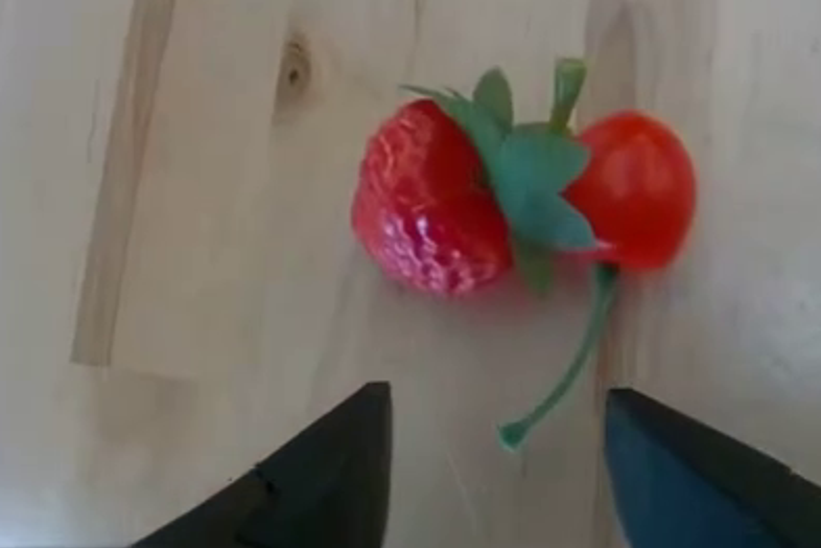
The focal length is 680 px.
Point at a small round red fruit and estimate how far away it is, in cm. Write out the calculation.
Position in the image: (629, 189)
Edge pixels: (614, 263), (652, 117)
Span in the image = √((652 - 614)² + (263 - 117)²) = 151 px
Physical span ≈ 2.3 cm
Distance = focal length × physical span / span in the image = 680 × 2.3 / 151 = 10.4 cm
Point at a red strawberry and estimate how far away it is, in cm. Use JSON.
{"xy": [429, 226], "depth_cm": 10.3}
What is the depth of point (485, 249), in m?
0.104
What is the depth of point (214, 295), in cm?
14.2
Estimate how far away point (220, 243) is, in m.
0.143
